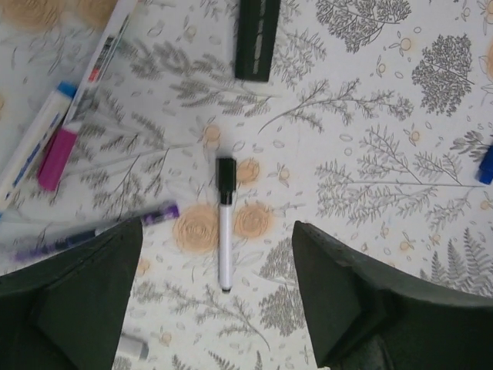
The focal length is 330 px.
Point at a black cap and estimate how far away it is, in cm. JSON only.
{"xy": [226, 163], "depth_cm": 23.0}
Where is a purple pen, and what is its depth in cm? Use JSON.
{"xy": [166, 213], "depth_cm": 23.4}
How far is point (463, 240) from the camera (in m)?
0.308
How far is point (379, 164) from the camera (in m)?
0.269
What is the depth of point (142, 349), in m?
0.258
